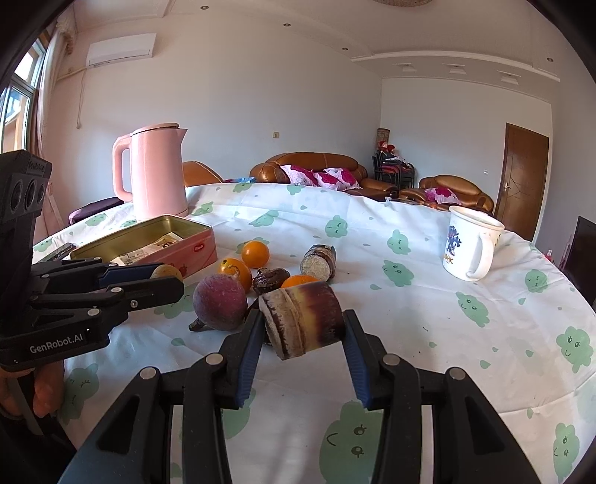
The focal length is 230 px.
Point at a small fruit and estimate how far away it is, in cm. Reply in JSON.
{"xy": [255, 252], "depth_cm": 28.0}
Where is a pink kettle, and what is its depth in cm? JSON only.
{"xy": [158, 194], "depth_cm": 41.9}
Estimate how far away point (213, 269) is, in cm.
28.2
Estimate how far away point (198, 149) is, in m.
2.225
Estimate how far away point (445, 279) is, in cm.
28.0
